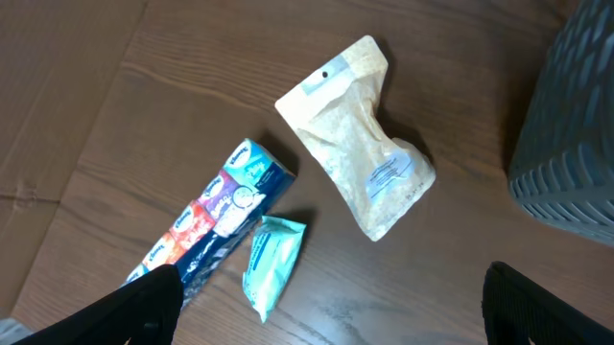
Find the left/right offset of the beige pouch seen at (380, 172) relative to the tips of the gripper. Answer: right by 3.2 inches
how far forward must the claw go to be level with the teal packet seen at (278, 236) Answer: 9.2 inches
Along the gripper's forward direction, how far do the fingertips have left to the colourful tissue pack seen at (216, 220)? Answer: 9.8 inches
What's the sideways correction so the jaws line up with the colourful tissue pack seen at (216, 220)? Answer: left by 4.5 inches
Quick one: lateral offset from the jaws to the teal packet? Answer: left by 1.4 inches
